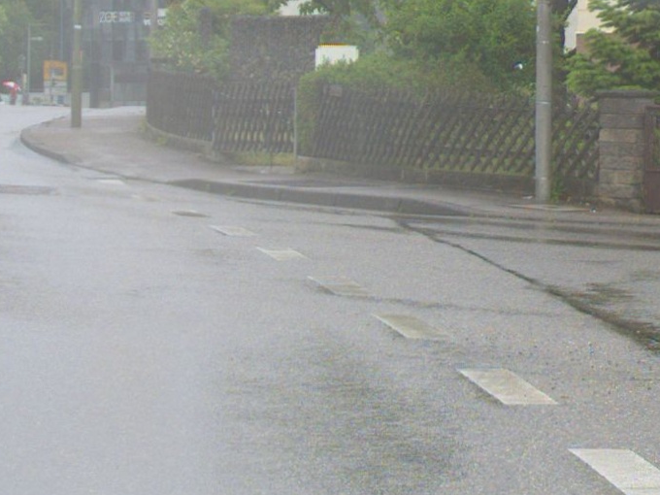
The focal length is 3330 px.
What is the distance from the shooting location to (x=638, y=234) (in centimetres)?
2720

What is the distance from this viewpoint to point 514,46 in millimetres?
36265

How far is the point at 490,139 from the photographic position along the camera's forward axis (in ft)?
109

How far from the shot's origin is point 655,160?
31099mm

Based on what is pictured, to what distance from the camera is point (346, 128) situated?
117ft

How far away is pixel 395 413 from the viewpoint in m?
13.7

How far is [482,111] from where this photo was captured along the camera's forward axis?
3314cm

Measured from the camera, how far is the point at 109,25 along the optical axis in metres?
51.1

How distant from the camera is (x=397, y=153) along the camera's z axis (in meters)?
34.6
